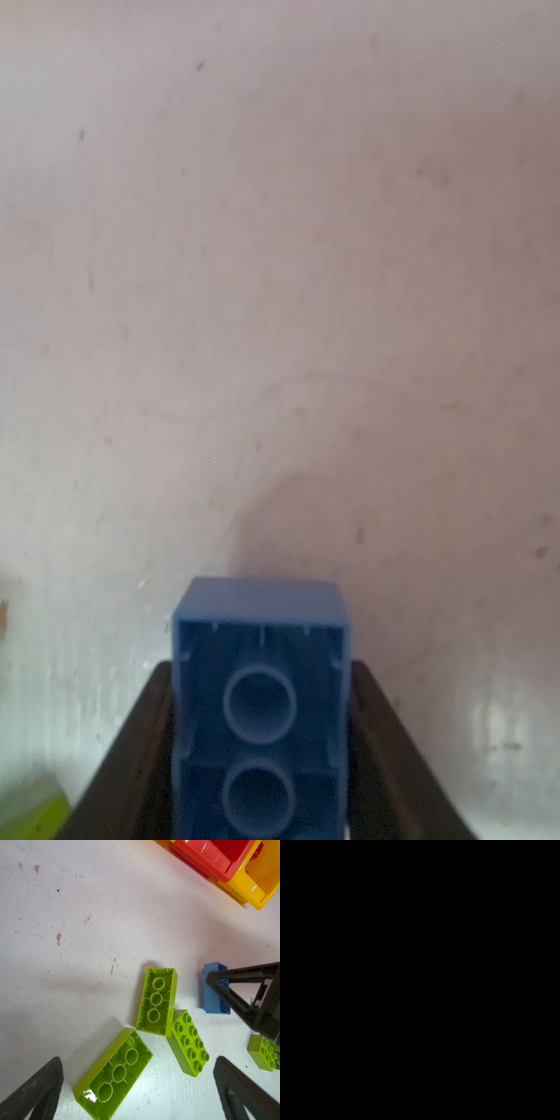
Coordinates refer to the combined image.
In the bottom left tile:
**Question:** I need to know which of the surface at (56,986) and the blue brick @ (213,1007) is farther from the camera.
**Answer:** the blue brick @ (213,1007)

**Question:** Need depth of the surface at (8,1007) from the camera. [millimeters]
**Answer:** 117 mm

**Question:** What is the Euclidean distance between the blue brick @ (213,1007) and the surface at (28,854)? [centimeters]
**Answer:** 25.4 cm

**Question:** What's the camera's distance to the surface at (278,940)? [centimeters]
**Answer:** 43.8 cm

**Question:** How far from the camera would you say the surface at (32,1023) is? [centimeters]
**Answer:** 12.4 cm

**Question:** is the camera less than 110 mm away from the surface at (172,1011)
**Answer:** no

